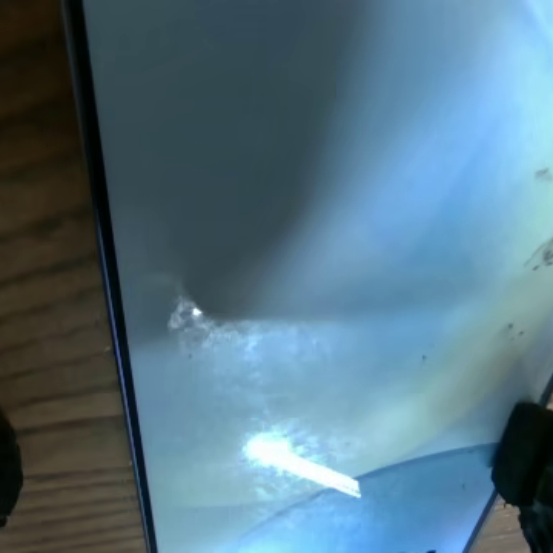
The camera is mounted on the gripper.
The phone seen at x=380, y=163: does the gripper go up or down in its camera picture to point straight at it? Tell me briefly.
The gripper should go up.

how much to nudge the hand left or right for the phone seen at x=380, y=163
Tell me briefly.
About 0.021 m right.

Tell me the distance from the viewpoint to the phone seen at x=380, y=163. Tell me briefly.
Close to 0.070 m.

